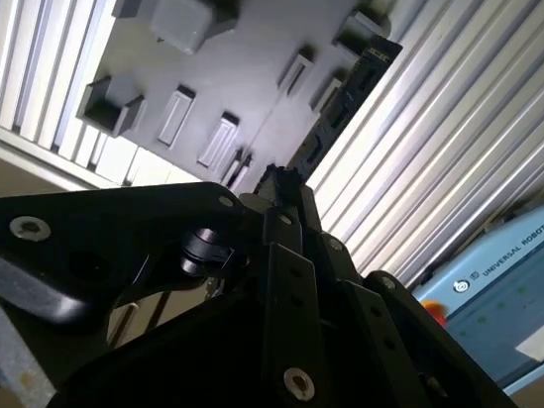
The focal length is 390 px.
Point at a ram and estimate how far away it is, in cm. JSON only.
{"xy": [343, 100], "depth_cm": 15.0}
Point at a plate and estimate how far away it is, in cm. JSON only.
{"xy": [245, 64], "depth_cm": 34.8}
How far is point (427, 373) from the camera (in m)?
0.092
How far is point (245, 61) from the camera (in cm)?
34.6
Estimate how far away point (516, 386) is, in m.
0.505
